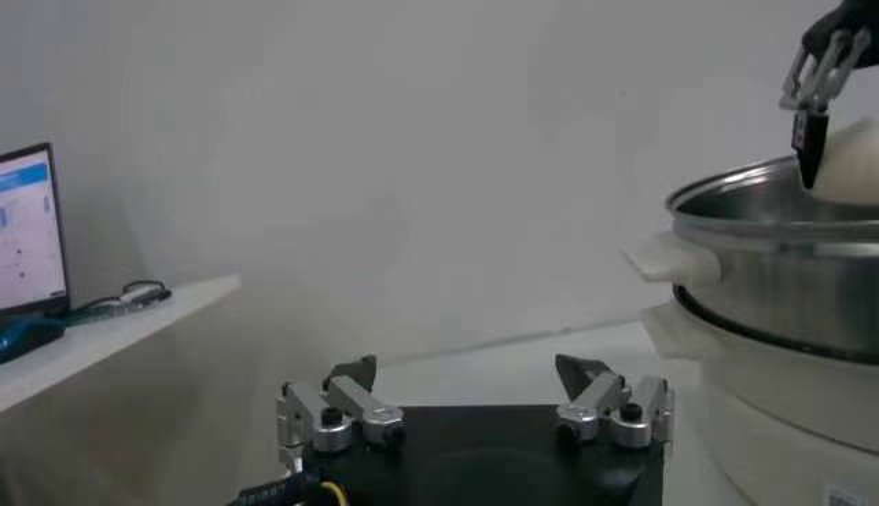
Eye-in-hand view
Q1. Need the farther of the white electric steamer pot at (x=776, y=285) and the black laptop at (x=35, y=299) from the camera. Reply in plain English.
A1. The black laptop is the farther one.

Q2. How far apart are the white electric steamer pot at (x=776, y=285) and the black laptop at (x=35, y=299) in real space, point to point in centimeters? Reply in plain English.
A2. Close to 88.7 cm.

